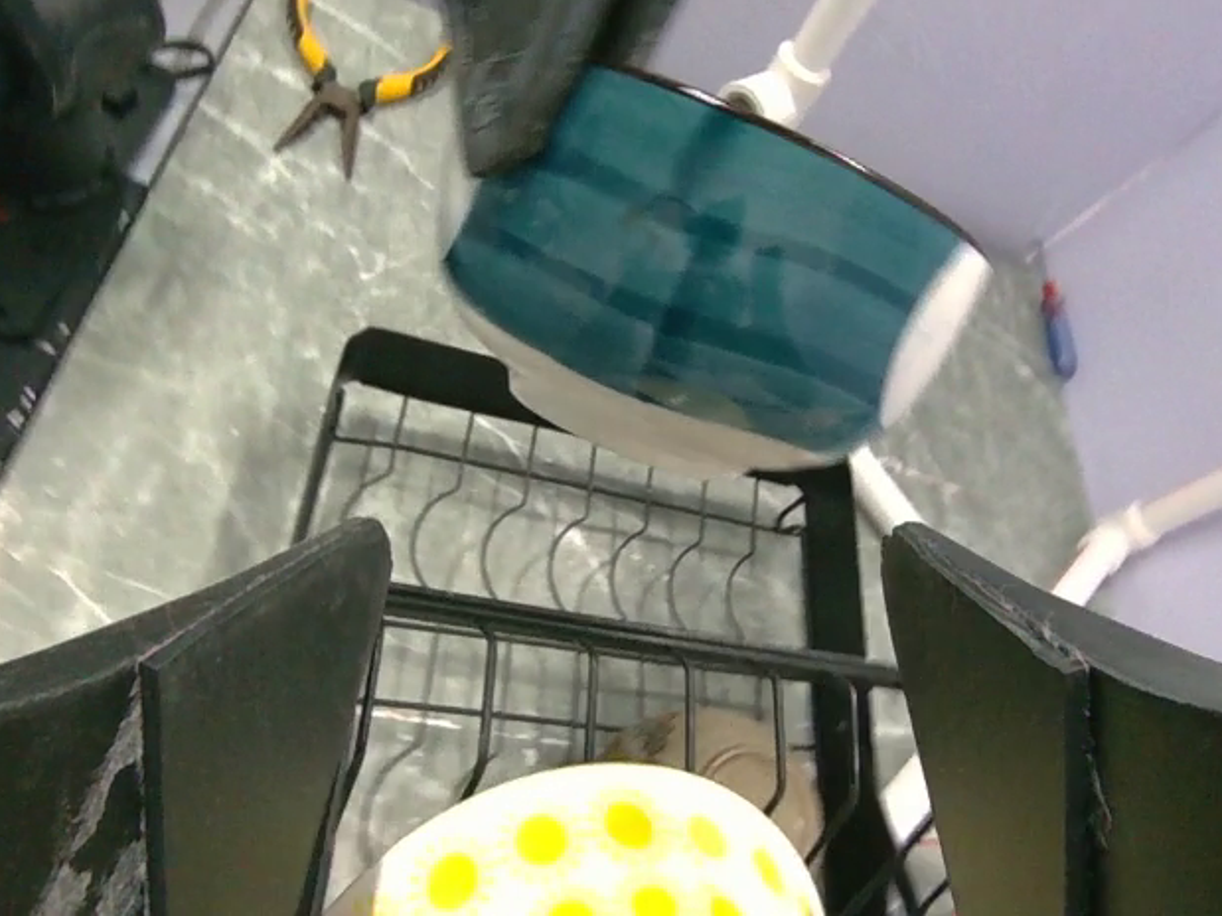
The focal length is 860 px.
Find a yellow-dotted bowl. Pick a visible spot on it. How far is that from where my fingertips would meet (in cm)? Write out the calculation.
Where the fingertips would meet: at (633, 546), depth ≈ 14.9 cm
Yellow-dotted bowl: at (597, 838), depth ≈ 15.4 cm
Ahead = object depth − fingertip depth = 15.4 − 14.9 = 0.5 cm
Right of the fingertips ≈ -0.7 cm
Down from the fingertips ≈ 5.3 cm
Distance = √(ahead² + right² + down²) = √(0.5² + (-0.7)² + 5.3²) = 5.4 cm
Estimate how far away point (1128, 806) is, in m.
0.07
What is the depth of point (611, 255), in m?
0.14
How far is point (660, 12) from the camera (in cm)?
13.9
